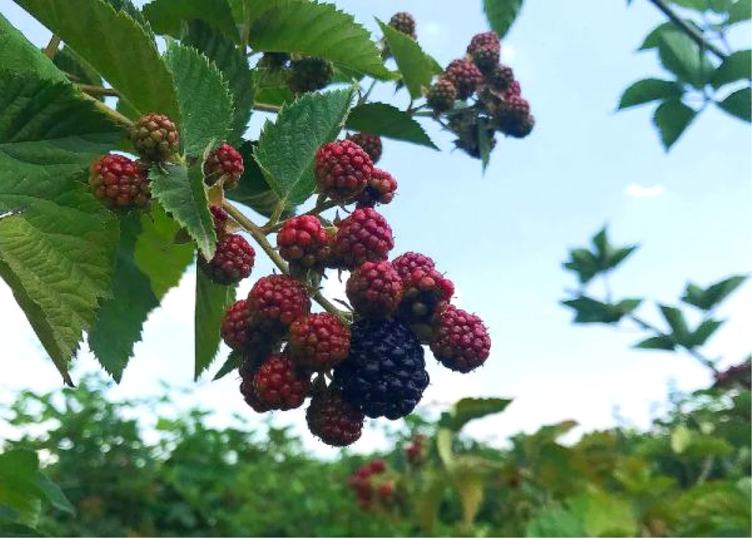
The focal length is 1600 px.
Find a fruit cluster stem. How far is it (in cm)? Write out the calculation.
Position in the image: (276, 255)
Opposite edges: (223, 200), (346, 320)
Span in the image = √((346 - 223)² + (320 - 200)²) = 172 px
True span ≈ 4.1 cm
Depth = focal length · true span / span in the image = 1600 · 4.1 / 172 = 38.1 cm
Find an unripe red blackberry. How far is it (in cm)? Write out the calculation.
Position in the image: (460, 340)
Opposite edges: (446, 305), (472, 369)
Span in the image = √((472 - 446)² + (369 - 305)²) = 69 px
True span ≈ 1.7 cm
Depth = focal length · true span / span in the image = 1600 · 1.7 / 69 = 39.4 cm
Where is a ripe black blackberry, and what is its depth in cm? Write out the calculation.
Position in the image: (383, 369)
Opposite edges: (379, 320), (386, 417)
Span in the image = √((386 - 379)² + (417 - 320)²) = 97 px
True span ≈ 2.3 cm
Depth = focal length · true span / span in the image = 1600 · 2.3 / 97 = 37.9 cm
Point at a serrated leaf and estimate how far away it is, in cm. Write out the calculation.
Position in the image: (134, 289)
Opposite edges: (105, 369), (162, 212)
Span in the image = √((162 - 105)² + (369 - 212)²) = 167 px
True span ≈ 5.1 cm
Depth = focal length · true span / span in the image = 1600 · 5.1 / 167 = 48.9 cm
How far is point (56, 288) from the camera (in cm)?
37.6
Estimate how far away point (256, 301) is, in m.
0.375
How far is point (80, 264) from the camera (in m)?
0.377
